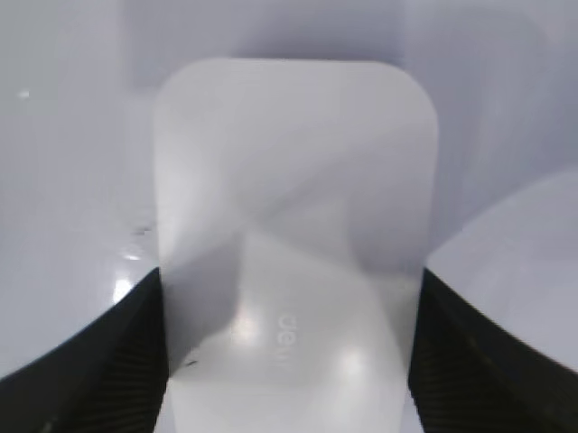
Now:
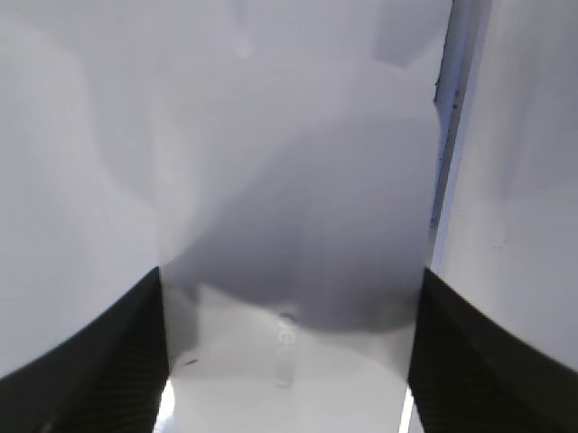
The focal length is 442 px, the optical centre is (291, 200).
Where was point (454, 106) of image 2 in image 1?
out of view
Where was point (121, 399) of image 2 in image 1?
on the gripper
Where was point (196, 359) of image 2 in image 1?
moved
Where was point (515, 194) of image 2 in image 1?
out of view
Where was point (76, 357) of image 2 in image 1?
on the gripper
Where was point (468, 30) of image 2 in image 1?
out of view
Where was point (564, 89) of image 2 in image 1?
out of view
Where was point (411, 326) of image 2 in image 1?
on the gripper
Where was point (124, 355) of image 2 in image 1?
on the gripper
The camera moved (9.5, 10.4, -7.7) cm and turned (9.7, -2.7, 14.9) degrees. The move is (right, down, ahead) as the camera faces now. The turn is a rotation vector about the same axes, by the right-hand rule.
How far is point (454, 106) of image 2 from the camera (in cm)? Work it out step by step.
Match in image 1: out of view, so can't triangulate
Depth ≈ 22.2 cm
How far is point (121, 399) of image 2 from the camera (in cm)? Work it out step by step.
Match in image 1: it moves with the camera, so can't triangulate
Depth ≈ 8.1 cm
